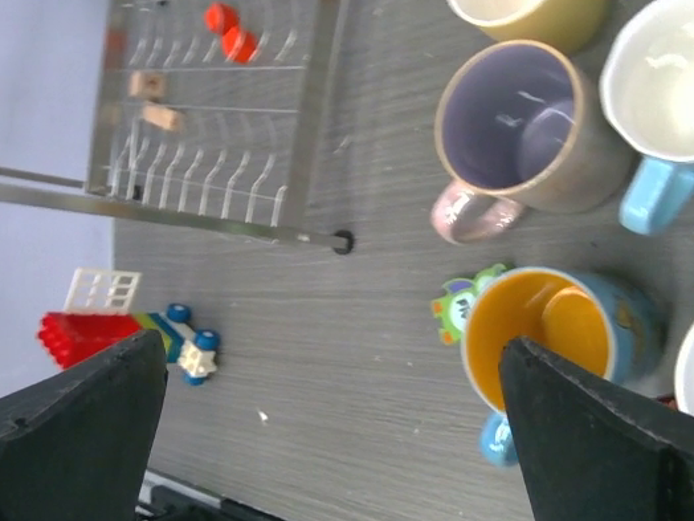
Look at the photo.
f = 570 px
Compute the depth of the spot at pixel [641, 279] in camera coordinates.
37.9 cm.
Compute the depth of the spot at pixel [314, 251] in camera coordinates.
56.8 cm.
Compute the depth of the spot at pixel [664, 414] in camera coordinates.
9.0 cm.
